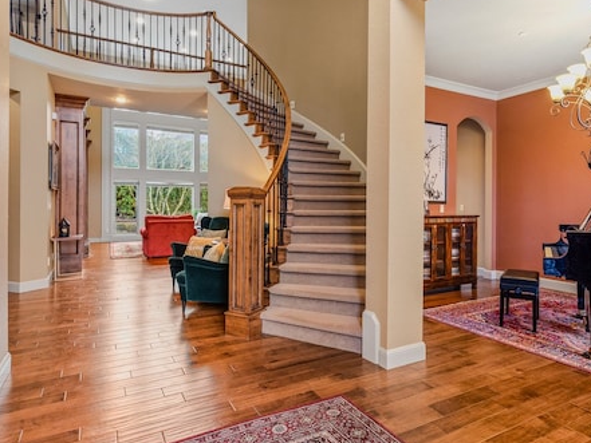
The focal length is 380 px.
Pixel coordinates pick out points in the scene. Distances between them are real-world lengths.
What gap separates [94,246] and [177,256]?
6444 millimetres

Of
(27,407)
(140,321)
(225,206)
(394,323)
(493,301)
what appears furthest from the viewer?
(225,206)

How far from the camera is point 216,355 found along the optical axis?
3.06 meters

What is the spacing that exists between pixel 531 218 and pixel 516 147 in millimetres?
1168

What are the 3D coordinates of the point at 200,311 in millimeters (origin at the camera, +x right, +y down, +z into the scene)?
(-1023, 961, 4227)

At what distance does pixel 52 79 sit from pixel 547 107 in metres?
7.30

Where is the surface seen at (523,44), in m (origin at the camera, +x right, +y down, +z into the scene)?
(2.73, -2.12, 4.33)

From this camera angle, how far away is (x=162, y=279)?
5960 millimetres

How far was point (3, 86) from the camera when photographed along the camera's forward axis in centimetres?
248

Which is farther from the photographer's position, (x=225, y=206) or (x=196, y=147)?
(x=196, y=147)

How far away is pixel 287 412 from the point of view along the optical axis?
224cm

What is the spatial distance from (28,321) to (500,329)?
4.53 meters

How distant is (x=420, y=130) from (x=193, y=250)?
280 centimetres

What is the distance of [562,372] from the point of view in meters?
2.75

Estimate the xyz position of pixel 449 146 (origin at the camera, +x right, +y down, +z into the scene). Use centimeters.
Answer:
(253, -124, 606)

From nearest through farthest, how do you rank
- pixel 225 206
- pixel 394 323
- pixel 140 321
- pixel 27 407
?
pixel 27 407 < pixel 394 323 < pixel 140 321 < pixel 225 206

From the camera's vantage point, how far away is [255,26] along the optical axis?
7.51m

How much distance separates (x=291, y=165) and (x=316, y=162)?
0.48m

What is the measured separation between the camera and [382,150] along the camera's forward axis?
2.76 metres

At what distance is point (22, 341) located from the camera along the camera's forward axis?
3304mm

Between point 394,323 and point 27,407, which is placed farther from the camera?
point 394,323

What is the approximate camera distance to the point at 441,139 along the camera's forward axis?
5982mm

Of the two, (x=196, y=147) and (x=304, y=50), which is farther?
(x=196, y=147)
